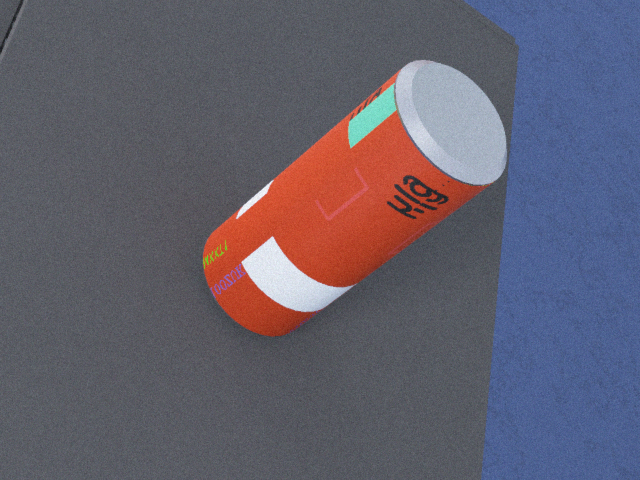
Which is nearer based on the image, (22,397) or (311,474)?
(22,397)

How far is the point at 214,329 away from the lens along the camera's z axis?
1.999 ft

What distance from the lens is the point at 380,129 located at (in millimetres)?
539

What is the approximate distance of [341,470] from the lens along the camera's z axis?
61.4 cm

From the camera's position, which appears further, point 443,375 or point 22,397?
point 443,375

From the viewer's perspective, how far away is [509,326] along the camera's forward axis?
10.400ft

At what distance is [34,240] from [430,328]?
7.92 inches

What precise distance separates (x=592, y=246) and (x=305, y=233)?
118.22 inches

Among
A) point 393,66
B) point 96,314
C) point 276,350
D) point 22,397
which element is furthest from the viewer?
point 393,66

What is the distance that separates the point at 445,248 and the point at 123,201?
7.15 inches

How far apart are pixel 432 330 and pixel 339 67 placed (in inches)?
5.65

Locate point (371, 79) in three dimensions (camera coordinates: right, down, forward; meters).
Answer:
(0.026, -0.080, 0.757)

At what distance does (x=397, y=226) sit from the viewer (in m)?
0.557

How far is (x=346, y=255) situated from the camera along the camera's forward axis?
57.2 centimetres

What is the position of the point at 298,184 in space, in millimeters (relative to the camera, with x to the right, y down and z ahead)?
(-8, -21, 573)

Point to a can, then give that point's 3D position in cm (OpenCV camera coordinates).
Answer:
(356,198), at (1.3, -1.5, 55.3)

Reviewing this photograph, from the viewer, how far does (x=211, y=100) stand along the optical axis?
2.216 feet

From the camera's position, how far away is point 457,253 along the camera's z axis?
731 millimetres
